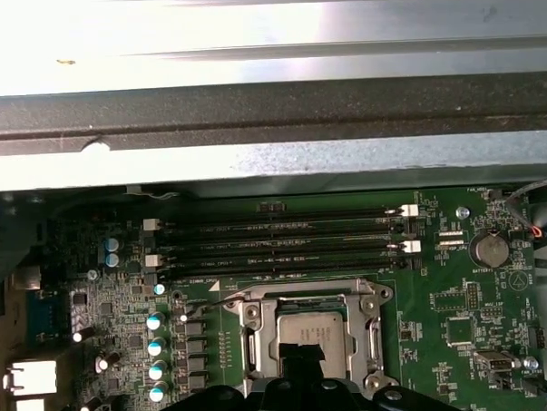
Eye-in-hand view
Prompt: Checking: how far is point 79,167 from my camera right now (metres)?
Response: ~0.071 metres.

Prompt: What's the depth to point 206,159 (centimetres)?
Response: ~7.1 centimetres.

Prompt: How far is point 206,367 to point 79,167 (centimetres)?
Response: ~17.6 centimetres.

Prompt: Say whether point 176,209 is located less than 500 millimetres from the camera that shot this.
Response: Yes.

